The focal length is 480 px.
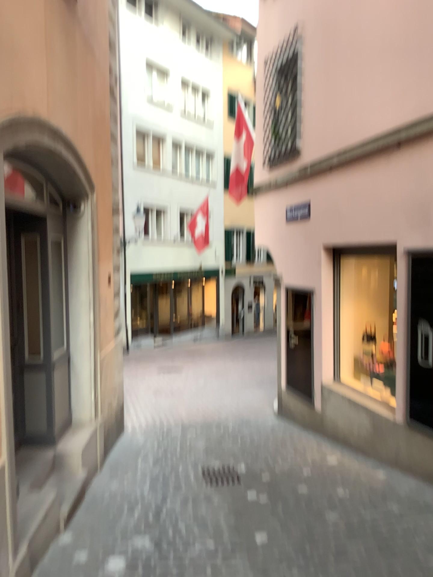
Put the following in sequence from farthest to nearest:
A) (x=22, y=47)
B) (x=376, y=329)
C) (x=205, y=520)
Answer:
(x=376, y=329) > (x=205, y=520) > (x=22, y=47)

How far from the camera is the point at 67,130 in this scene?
13.3 ft

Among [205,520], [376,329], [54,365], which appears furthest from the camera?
[376,329]

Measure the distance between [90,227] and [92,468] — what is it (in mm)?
2380

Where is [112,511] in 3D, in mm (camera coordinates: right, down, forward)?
(-872, 1874, 3994)

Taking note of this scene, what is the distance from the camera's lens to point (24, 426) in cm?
433

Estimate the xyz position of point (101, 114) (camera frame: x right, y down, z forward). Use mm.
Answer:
(-1195, -1773, 4945)

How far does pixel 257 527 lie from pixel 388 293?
2.50 m

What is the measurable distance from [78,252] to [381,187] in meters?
3.11

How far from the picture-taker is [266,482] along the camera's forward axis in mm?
4688

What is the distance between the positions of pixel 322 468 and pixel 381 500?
2.99 feet

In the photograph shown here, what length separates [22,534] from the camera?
9.69 ft

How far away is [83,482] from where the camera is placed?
14.3ft

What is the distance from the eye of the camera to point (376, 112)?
4605 mm

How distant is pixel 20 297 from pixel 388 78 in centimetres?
395

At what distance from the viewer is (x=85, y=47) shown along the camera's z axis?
4.45 metres

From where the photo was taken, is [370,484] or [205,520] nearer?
[205,520]

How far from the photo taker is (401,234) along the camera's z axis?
14.9 feet

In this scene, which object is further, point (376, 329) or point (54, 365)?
point (376, 329)

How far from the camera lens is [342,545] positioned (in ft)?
11.0

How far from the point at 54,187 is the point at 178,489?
3.03 metres

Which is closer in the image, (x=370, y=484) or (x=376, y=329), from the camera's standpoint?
(x=370, y=484)

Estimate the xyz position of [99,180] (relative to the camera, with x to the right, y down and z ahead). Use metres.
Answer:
(-1.22, -1.10, 4.94)
